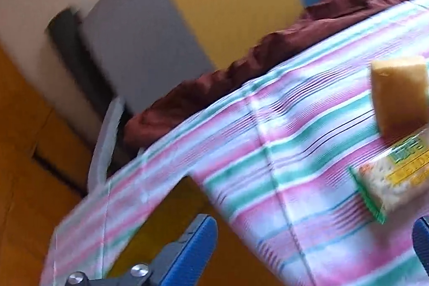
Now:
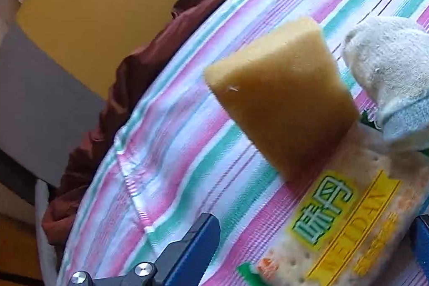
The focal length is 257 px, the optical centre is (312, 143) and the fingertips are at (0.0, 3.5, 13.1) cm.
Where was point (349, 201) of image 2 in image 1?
[419, 149]
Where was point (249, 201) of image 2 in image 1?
[356, 141]
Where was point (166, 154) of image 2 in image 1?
[297, 104]
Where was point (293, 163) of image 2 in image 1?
[389, 127]
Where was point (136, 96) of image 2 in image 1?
[274, 62]
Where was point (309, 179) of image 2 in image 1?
[397, 137]
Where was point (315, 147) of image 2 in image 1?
[402, 122]
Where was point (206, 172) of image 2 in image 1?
[328, 121]
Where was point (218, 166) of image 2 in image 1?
[339, 119]
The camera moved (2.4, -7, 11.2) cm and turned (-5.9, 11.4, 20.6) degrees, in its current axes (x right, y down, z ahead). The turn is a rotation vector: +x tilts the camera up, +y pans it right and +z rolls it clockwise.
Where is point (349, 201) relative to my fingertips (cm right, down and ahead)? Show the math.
In image 1: (419, 149)
Lens distortion: small
Corrected for the turn = (419, 149) rotated by (5.9, -11.4, -20.6) degrees = (356, 96)
Shift in y = 96 - 201 = -105 px
Pixels from centre = 96 - 143 = -47 px
Depth = (focal length · move down - pixels from centre · move ahead) / shift = (257 · (-7) - (-47) · 11.2) / (-105) = (-1799 - (-526.4)) / (-105) = -1272.6 / (-105) = 12.1 cm
Right of the camera = (x - centre x) · depth / focal length = (349 - 312) · 12.1 / 257 = 1.7 cm
Down from the camera = (y - centre y) · depth / focal length = (201 - 143) · 12.1 / 257 = 2.7 cm
From the fingertips = (right, down, depth) - fingertips = (1.7, 2.7, 12.1) - (0.0, 3.5, 13.1) = (1.7, -0.8, -1.0) cm
Between the fingers? yes
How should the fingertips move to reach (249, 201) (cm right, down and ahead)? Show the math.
In image 1: (356, 141)
Lens distortion: small
Corrected for the turn = (356, 141) rotated by (5.9, -11.4, -20.6) degrees = (297, 109)
Shift in y = 109 - 201 = -92 px
Pixels from centre = 109 - 143 = -34 px
Depth = (focal length · move down - pixels from centre · move ahead) / shift = (257 · (-7) - (-34) · 11.2) / (-92) = (-1799 - (-380.8)) / (-92) = -1418.2 / (-92) = 15.4 cm
Right of the camera ≈ -4.0 cm
Down from the camera ≈ 3.6 cm
From the fingertips = (right, down, depth) - fingertips = (-4.0, 3.6, 15.4) - (0.0, 3.5, 13.1) = (-4.0, 0.1, 2.3) cm
Between the fingers? no
